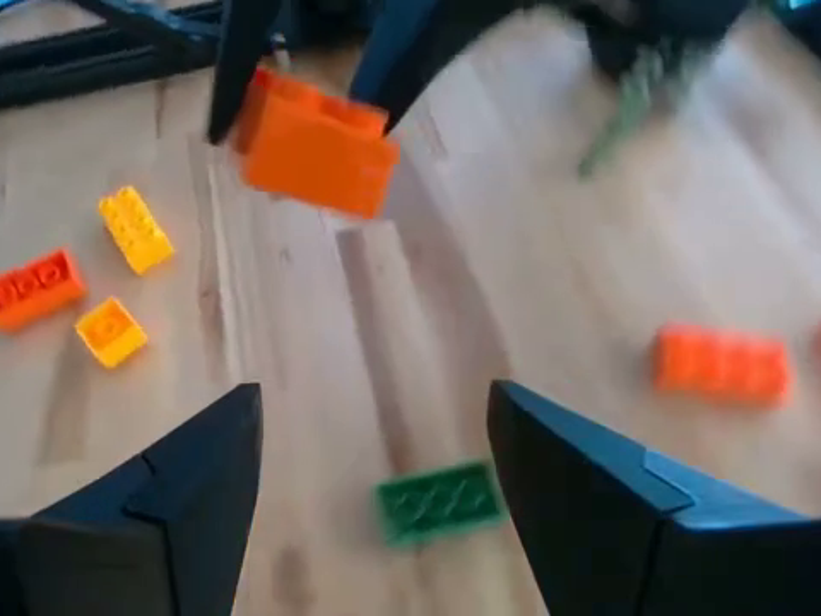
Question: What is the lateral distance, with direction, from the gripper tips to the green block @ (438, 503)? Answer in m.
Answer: 0.047 to the right

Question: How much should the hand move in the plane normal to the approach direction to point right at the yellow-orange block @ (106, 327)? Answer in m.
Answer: 0.157 to the left, then 0.083 down

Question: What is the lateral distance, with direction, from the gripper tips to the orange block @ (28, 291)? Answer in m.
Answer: 0.219 to the left

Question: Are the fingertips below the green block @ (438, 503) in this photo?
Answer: nope

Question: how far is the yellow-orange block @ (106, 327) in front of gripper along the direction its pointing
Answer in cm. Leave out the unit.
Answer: 23.8

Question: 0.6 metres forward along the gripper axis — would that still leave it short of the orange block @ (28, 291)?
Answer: nope

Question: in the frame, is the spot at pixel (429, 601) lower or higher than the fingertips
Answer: lower

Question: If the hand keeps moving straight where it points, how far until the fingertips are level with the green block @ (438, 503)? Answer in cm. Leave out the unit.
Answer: 14.2

